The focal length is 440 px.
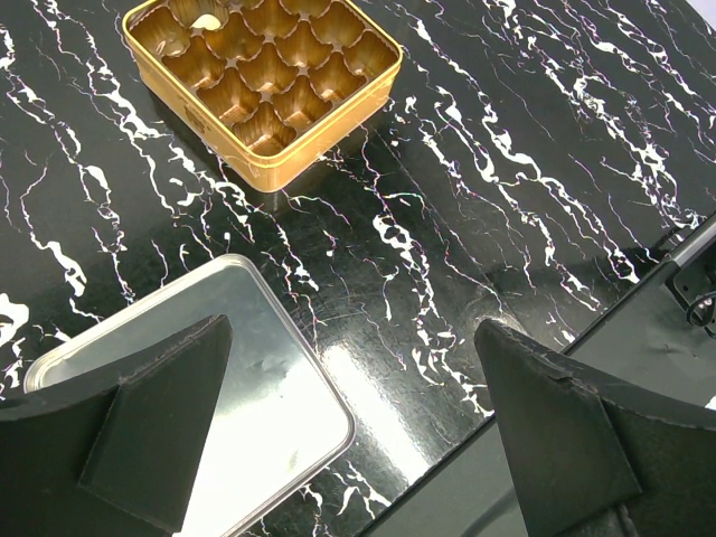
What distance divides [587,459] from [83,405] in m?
0.09

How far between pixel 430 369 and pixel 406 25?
37.7 centimetres

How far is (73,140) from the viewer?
0.38 m

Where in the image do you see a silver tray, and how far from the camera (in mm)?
[258,415], 340 mm

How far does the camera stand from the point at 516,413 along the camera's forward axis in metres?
0.12

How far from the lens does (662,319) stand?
431 millimetres

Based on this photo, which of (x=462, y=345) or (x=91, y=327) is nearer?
(x=91, y=327)

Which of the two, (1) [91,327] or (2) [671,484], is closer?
(2) [671,484]

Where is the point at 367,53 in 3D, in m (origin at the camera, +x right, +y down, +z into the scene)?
(0.007, -0.210, 0.415)

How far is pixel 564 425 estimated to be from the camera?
91mm

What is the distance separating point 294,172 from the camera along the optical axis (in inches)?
15.48

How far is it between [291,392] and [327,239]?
13.5 centimetres

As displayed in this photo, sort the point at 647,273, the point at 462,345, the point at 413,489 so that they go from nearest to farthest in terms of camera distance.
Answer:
the point at 413,489 → the point at 462,345 → the point at 647,273

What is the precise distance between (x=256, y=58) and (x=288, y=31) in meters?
0.05

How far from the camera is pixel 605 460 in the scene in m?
0.08

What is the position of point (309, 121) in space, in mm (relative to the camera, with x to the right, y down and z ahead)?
(-47, -142, 410)

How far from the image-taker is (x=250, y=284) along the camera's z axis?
0.37 m

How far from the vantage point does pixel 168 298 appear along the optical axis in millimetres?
351
